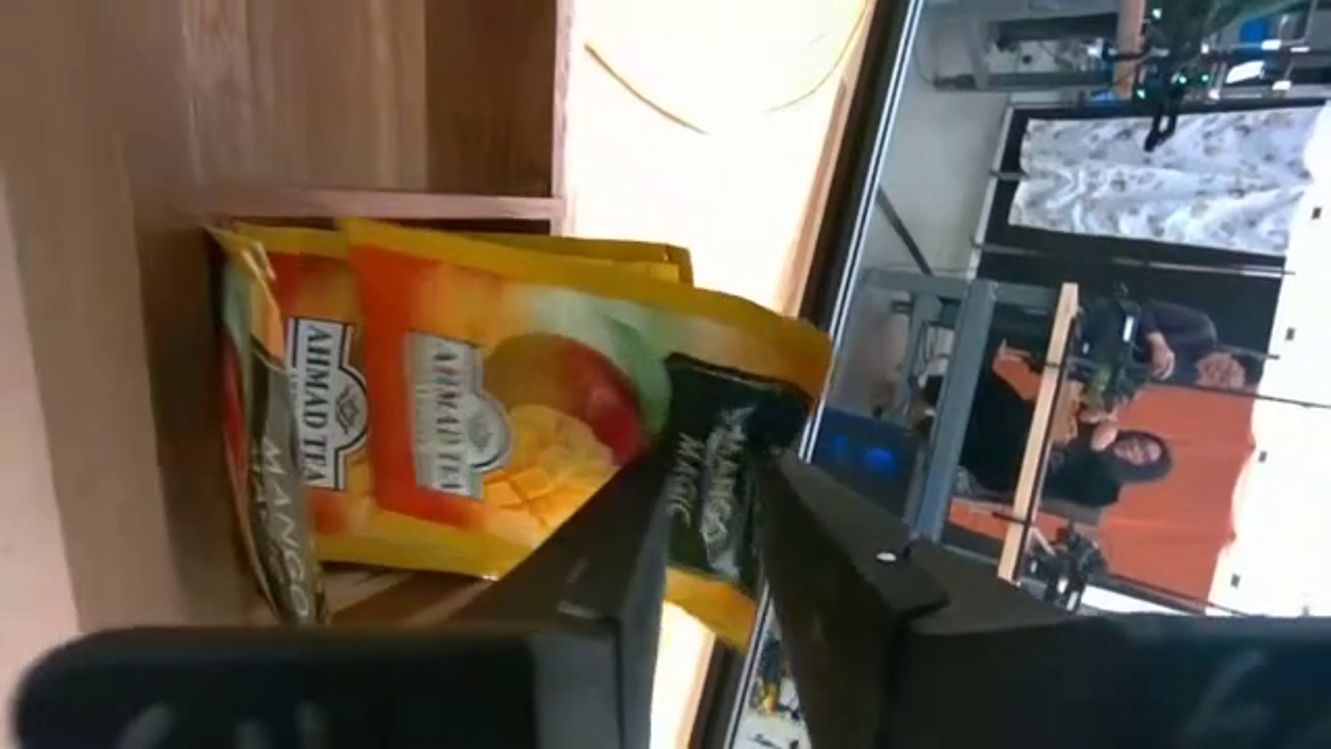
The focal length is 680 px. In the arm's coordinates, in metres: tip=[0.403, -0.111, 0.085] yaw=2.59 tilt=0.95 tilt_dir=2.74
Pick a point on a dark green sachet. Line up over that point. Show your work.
Dark green sachet: at (714, 483)
Spot straight below the gripper: (397, 397)
Error right in the picture ≈ -0.007 m (measured parallel to the ground, though from here the point appears right of the landing spot)
Error up in the picture ≈ 0.004 m
Picture right, in the arm's axes = (cos(yaw), sin(yaw)) = (cos(2.59), sin(2.59)) = (-0.852, 0.524)
Picture up, in the arm's axes = (-sin(yaw), cos(yaw)) = (-0.524, -0.852)
Move = error right · picture right + error up · picture up = -0.007 · (-0.852, 0.524) + 0.004 · (-0.524, -0.852) = (0.004, -0.007) m
Goal = tip + move = (0.403, -0.111) + (0.004, -0.007) = (0.407, -0.118) m
Distance to move = √(0.004² + (-0.007)²) = 0.008 m
Lined up to begin with (within 0.02 m)? 0.008 < 0.02, so yes
